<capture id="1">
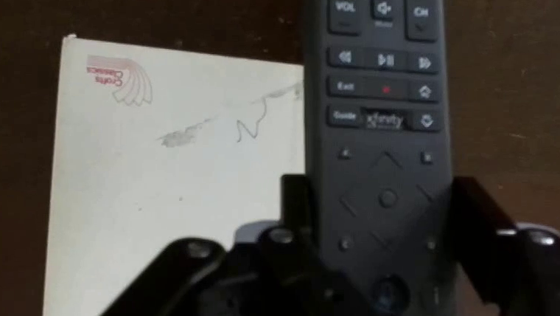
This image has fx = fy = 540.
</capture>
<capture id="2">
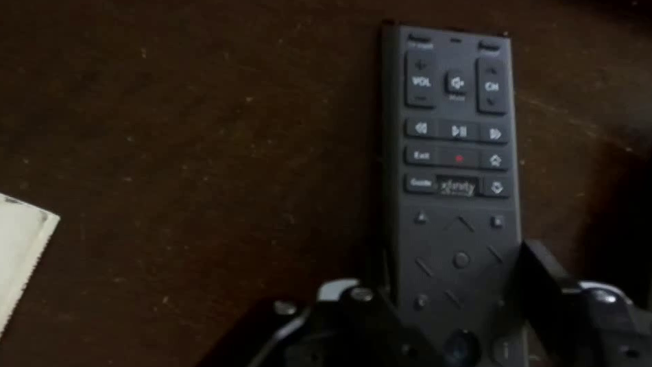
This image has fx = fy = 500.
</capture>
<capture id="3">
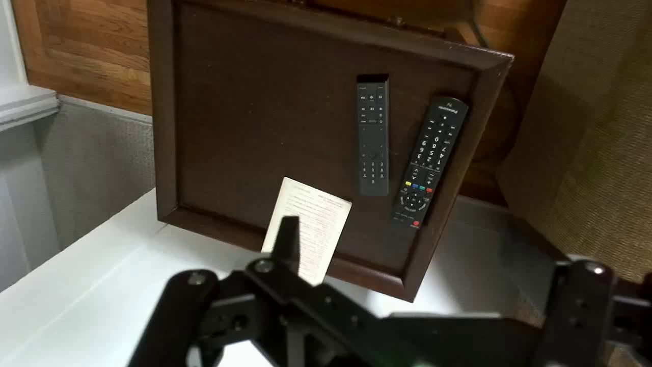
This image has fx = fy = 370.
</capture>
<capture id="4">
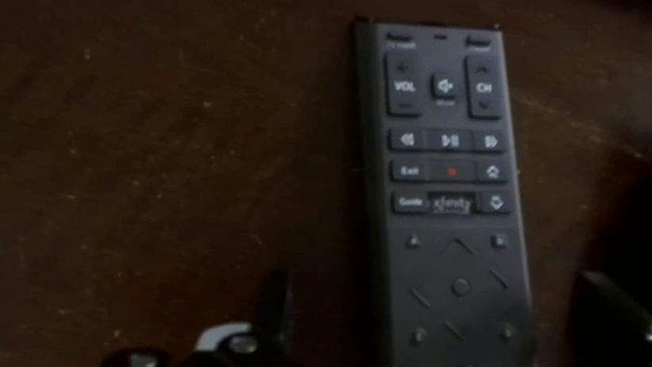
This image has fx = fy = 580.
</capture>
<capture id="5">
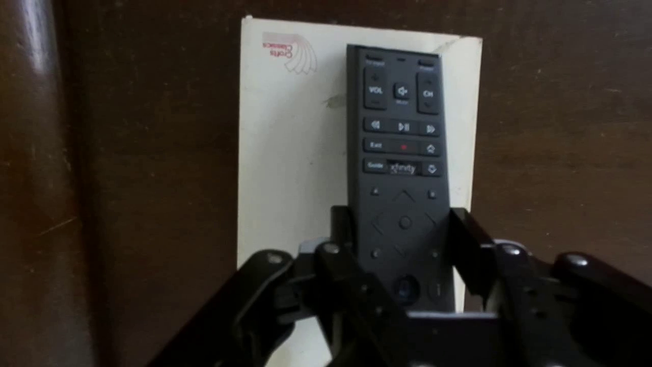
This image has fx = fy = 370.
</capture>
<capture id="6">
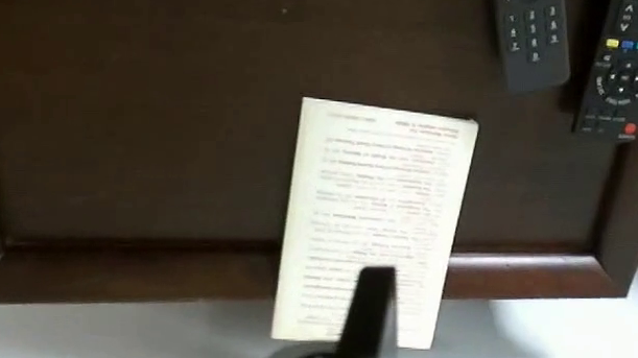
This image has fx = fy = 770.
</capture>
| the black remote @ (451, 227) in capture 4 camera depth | 0.163m |
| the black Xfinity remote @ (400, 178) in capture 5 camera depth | 0.161m |
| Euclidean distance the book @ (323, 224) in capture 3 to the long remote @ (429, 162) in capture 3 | 0.212m |
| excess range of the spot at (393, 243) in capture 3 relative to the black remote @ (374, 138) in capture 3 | 0.098m |
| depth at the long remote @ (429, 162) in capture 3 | 0.536m |
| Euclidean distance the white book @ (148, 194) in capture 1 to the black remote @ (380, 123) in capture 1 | 0.119m |
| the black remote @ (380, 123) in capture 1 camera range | 0.161m |
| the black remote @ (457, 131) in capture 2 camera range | 0.161m |
